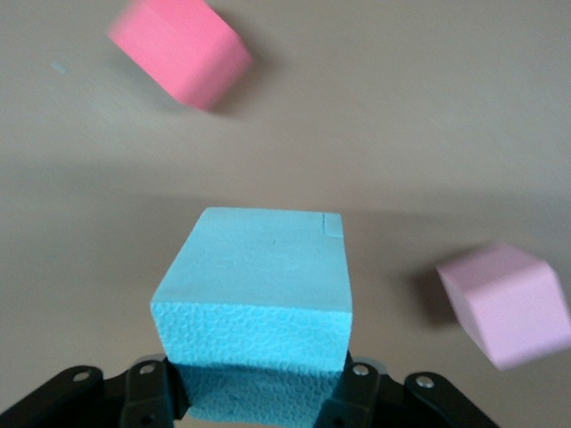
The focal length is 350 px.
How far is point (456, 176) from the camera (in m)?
0.288
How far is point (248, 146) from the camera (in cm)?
29.3
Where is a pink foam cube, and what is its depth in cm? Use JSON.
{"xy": [177, 39], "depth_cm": 22.7}
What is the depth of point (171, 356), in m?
0.113
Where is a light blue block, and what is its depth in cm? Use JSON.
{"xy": [251, 305], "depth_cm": 9.8}
